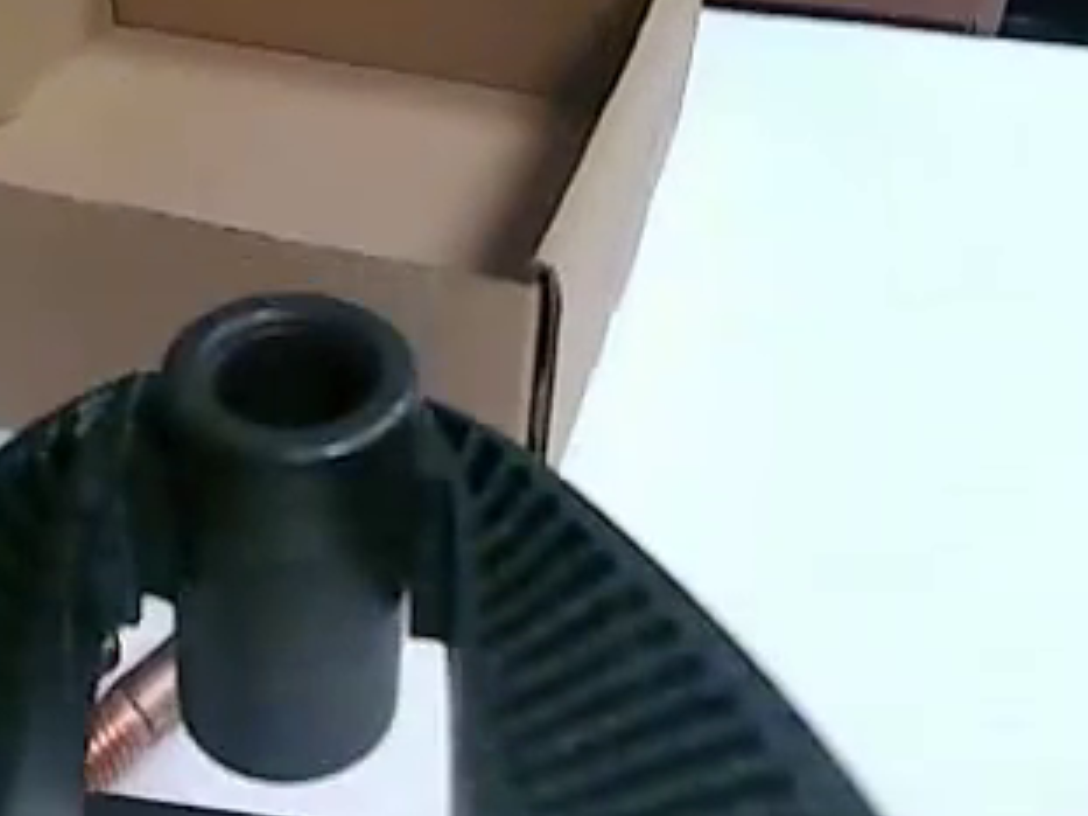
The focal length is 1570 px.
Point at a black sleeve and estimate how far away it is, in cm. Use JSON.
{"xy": [292, 586], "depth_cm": 12.1}
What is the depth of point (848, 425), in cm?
28.8
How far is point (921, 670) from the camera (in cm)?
23.8
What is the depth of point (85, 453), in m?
0.120
